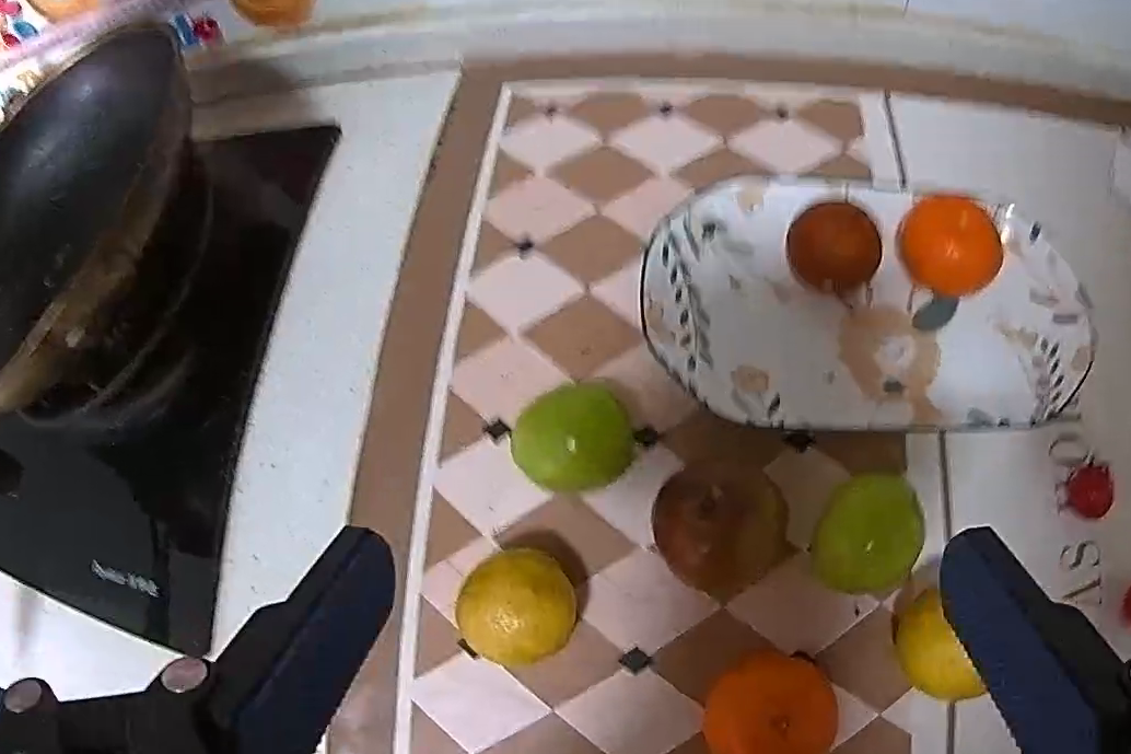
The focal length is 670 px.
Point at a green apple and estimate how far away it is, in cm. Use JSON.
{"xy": [575, 432], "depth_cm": 31.8}
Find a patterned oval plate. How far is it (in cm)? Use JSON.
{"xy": [764, 348], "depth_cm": 38.1}
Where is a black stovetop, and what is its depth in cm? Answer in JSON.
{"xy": [113, 521], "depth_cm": 33.6}
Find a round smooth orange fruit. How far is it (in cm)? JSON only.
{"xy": [952, 250], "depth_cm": 35.5}
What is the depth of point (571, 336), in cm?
39.5
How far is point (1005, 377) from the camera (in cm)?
36.9
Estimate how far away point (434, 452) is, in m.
0.366
